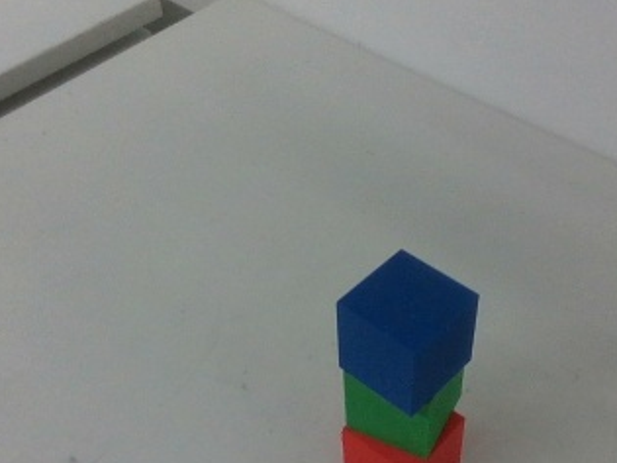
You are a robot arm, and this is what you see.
Operator: How far does the green cube at (406,430) lie from the point of view of this shot in centimeters?
Robot: 46.4 cm.
Operator: Can you estimate how wide the blue cube at (410,310) actually is in centimeters?
Robot: 6.7 cm.
Operator: How far is the green cube at (406,430) away from the blue cube at (410,310) in centimeters?
Robot: 7.9 cm.
